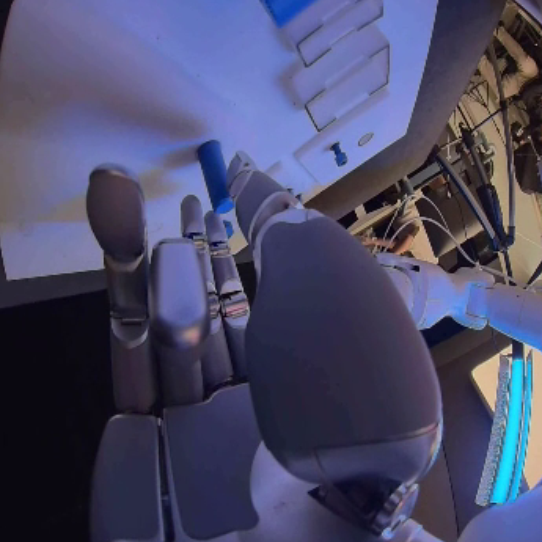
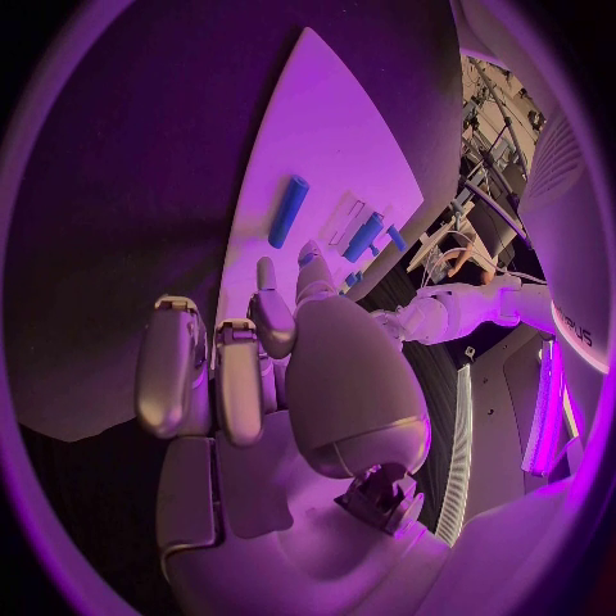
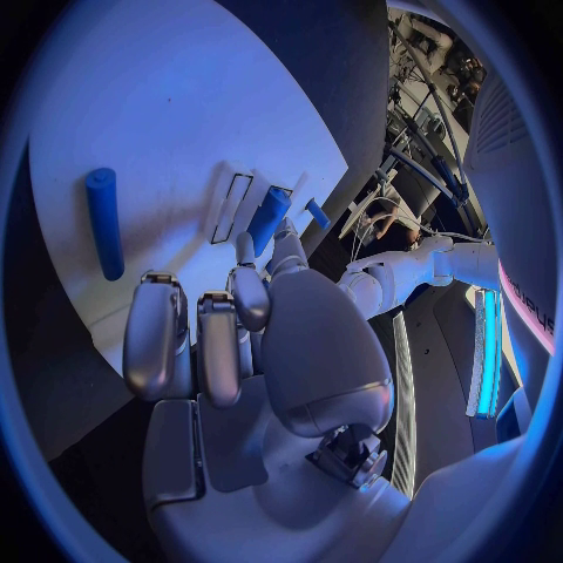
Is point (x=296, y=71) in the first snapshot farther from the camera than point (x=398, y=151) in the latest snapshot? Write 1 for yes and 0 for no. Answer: 0
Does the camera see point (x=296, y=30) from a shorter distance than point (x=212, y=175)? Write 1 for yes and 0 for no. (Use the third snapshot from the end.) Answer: 1
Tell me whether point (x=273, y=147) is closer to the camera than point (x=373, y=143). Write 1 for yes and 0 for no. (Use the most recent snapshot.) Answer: 1
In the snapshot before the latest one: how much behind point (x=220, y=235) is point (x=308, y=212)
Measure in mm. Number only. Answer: 35
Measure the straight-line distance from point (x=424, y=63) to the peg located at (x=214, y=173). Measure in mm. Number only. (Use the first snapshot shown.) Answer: 226
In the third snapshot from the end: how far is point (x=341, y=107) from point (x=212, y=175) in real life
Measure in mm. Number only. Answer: 108
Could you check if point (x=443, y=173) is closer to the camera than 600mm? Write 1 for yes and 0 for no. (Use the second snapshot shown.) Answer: 1
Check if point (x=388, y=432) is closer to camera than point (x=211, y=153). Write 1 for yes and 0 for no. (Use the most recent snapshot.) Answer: 0
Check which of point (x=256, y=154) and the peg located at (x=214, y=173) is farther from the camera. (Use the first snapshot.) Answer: point (x=256, y=154)
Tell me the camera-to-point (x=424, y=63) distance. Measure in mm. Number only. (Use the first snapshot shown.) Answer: 138
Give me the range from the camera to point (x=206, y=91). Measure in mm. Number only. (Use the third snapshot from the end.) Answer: 101
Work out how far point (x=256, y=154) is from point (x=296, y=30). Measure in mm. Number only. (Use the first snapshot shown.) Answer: 100
